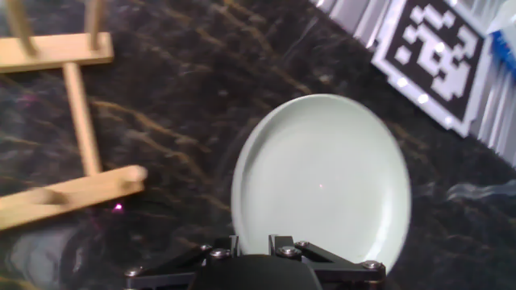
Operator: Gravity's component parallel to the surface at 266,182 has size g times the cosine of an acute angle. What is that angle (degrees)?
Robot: ~88°.
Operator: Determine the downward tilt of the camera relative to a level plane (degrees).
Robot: ~64°.
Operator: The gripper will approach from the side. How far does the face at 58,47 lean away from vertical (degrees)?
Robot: ~87°.
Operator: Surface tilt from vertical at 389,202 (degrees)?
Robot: ~41°.
